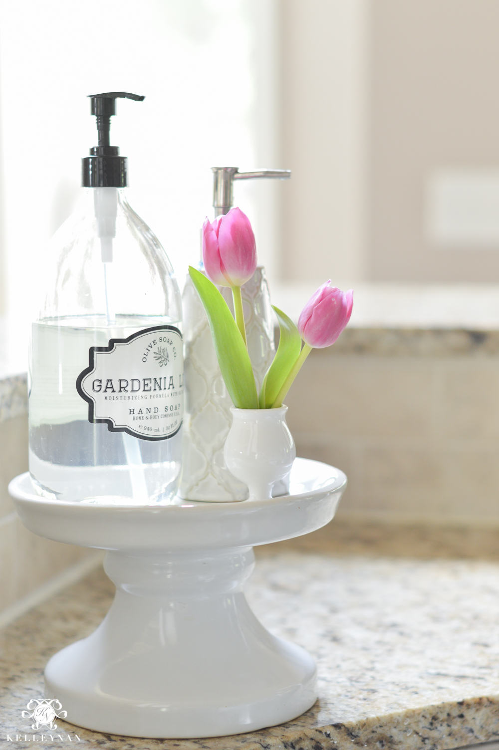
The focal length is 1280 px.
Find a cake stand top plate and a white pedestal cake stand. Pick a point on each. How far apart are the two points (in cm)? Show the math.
Cake stand top plate: at (186, 515), depth ≈ 75.2 cm
White pedestal cake stand: at (182, 611), depth ≈ 82.5 cm
Difference across the image ≈ 7.0 cm
Depth difference = 82.5 - 75.2 = 7.3 cm
Distance = √(difference across the image² + depth difference²) = √(7.0² + 7.3²) = 10.1 cm
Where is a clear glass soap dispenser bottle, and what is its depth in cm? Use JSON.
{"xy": [107, 349], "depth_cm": 77.0}
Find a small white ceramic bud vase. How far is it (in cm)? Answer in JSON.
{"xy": [260, 449], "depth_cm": 78.0}
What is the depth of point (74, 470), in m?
0.78
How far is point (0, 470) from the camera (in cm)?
97.6
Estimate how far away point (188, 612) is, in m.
0.82
